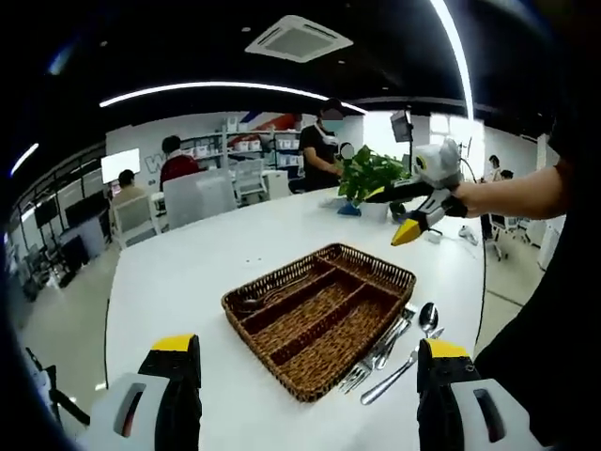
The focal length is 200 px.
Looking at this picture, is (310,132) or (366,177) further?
(310,132)

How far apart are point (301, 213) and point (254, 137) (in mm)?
4868

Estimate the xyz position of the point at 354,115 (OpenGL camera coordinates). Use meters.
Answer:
(1.341, 4.082, -5.212)

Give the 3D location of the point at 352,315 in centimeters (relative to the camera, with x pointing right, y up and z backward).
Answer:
(8.0, -14.0, -36.9)

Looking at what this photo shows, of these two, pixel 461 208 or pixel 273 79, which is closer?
pixel 461 208

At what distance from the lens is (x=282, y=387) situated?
23.5 cm

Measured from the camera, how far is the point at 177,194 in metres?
0.959

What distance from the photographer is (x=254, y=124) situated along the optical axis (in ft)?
15.150

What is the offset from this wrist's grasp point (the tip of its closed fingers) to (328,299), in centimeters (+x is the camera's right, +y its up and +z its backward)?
(3.7, -6.7, -28.9)

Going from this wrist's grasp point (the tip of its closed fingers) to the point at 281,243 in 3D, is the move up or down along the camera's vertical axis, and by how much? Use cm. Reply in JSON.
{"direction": "up", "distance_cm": 5.2}

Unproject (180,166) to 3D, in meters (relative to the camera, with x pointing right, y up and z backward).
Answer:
(-1.413, 0.834, -1.674)

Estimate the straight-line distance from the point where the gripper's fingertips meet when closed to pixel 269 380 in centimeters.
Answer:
20.8

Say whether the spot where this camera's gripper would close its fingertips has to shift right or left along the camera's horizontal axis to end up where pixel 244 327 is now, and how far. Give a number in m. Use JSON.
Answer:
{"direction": "left", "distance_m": 0.114}

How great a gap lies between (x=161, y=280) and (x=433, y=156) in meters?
0.706

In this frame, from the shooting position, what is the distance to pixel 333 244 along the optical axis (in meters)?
0.548

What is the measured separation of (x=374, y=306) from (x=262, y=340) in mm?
233

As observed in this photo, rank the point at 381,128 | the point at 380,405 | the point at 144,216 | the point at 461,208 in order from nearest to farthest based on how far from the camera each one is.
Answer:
the point at 380,405
the point at 461,208
the point at 144,216
the point at 381,128

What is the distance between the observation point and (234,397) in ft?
0.675

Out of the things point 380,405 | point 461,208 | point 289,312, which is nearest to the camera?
point 380,405

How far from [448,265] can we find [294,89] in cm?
438.0

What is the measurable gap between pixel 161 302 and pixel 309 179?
4.937 feet

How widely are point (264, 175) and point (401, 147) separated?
3928 mm

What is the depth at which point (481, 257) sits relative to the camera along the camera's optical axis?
0.547m

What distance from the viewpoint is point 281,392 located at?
0.228 metres

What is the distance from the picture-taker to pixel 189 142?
379.4 centimetres

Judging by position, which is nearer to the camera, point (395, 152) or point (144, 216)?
point (144, 216)

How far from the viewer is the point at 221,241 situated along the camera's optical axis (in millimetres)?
700
